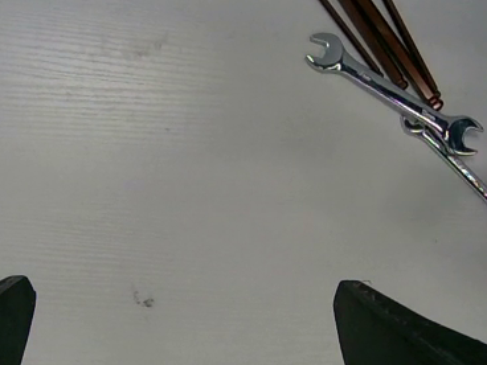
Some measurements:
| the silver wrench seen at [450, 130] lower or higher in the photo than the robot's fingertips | higher |
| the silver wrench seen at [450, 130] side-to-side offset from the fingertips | right: 200 millimetres |
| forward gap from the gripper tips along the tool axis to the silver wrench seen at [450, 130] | 237 millimetres |
